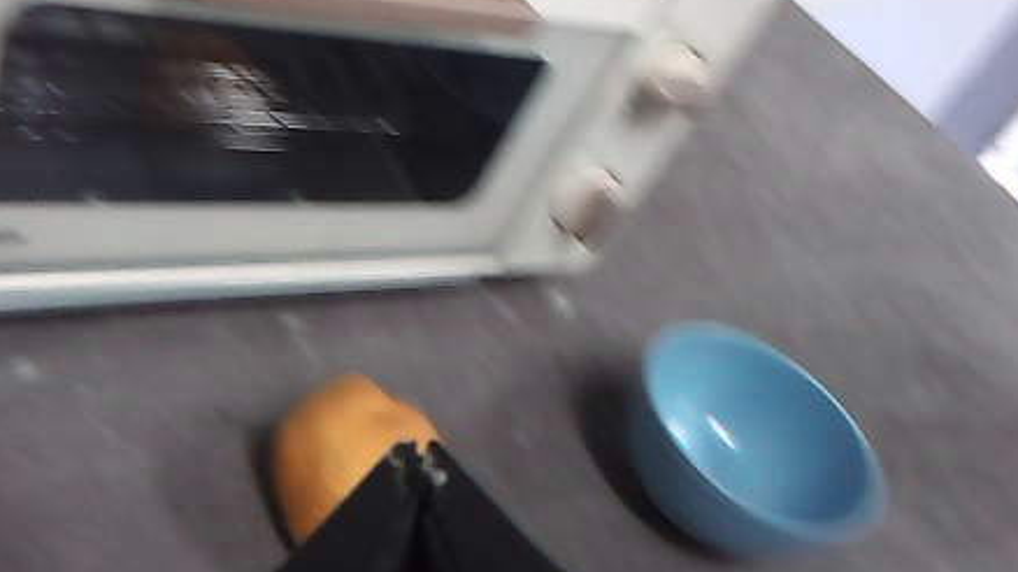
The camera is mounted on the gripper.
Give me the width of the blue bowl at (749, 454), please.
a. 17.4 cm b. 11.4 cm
b
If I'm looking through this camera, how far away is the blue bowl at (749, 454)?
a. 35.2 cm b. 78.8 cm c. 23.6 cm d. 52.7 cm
d
